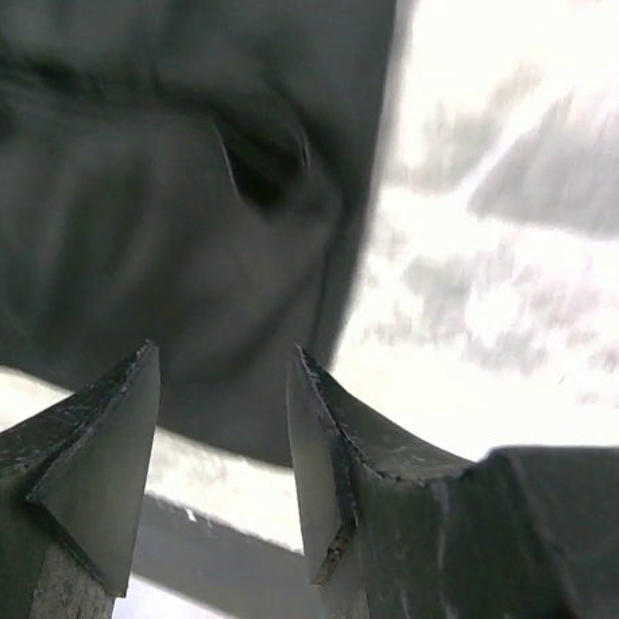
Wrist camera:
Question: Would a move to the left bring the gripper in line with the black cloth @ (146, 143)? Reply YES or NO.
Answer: YES

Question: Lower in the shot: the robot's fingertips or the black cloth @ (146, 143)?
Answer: The robot's fingertips are lower in the shot.

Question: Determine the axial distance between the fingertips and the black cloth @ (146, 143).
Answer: The black cloth @ (146, 143) is 93 millimetres ahead.

